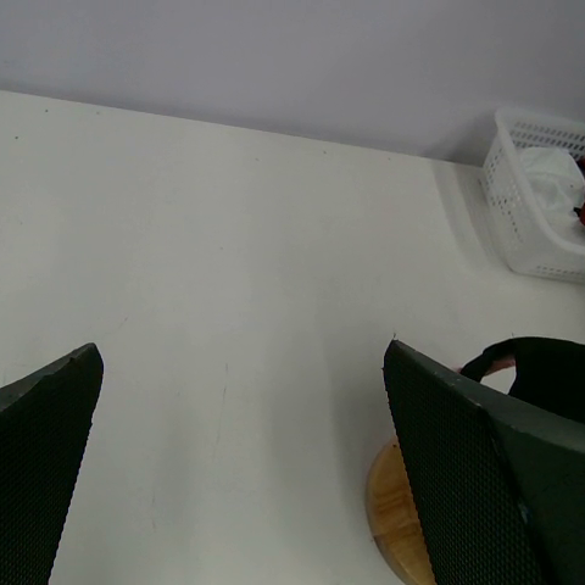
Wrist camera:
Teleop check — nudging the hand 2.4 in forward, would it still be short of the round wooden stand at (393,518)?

No

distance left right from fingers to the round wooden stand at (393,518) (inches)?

5.2 in right

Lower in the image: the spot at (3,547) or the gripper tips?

The spot at (3,547)

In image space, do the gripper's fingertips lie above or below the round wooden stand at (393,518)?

Above

